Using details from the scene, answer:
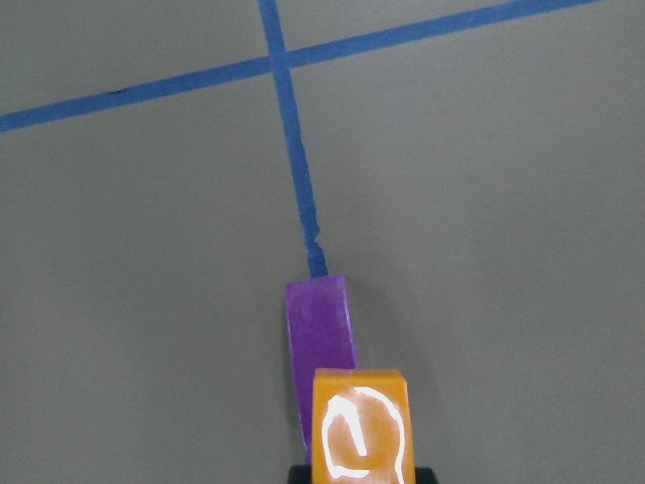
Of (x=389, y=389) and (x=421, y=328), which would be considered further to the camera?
(x=421, y=328)

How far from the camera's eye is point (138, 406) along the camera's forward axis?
0.259 meters

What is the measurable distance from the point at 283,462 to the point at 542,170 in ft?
0.691

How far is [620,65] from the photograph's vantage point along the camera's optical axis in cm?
25.1

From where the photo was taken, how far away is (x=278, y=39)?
0.264 meters

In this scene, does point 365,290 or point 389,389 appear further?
point 365,290

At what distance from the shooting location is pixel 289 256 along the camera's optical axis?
0.258 metres

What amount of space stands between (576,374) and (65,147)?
31.0 cm

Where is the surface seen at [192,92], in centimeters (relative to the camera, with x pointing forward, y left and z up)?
(26.6, 7.5, 8.5)

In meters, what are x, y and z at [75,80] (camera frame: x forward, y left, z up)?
(0.271, 0.145, 0.094)

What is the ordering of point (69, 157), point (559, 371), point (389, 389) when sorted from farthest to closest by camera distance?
point (69, 157) → point (559, 371) → point (389, 389)

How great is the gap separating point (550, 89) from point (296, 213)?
15.4cm

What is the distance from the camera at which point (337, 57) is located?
262 millimetres

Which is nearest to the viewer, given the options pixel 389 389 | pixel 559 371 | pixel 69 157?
pixel 389 389

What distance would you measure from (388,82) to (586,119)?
0.108 meters

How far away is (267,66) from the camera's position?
0.264 m

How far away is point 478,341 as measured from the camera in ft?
0.817

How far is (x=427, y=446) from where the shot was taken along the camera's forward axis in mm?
248

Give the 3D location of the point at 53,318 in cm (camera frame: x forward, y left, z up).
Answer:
(26.5, 15.4, -4.4)

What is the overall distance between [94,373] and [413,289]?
0.605 feet

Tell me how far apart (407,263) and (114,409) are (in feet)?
0.598

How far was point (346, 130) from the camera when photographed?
259mm
